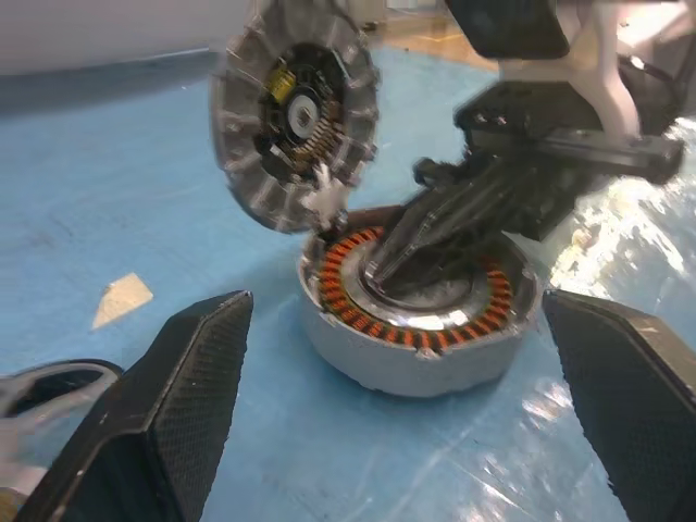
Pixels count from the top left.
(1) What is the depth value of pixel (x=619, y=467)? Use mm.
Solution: Depth: 75 mm.
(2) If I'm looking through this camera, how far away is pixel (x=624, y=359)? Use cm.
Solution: Maybe 7.3 cm.
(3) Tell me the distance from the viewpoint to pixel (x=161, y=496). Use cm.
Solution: Around 6.3 cm.
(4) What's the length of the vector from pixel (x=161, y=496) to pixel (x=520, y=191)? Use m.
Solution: Roughly 0.146 m in a straight line.
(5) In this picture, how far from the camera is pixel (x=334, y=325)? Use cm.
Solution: Roughly 14.7 cm from the viewpoint.
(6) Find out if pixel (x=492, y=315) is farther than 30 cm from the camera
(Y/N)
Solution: N
